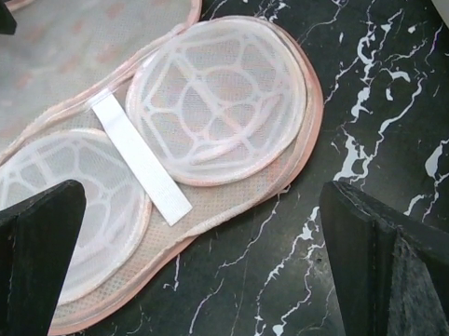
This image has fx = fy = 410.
**Question:** Going 70 millimetres along the direction the fingers point: short of the white strap still?
**Answer:** Yes.

**Question:** Looking at the image, how far left or right of the fingertips is the white strap? A rough figure will do.
**Answer:** It's 56 millimetres left.

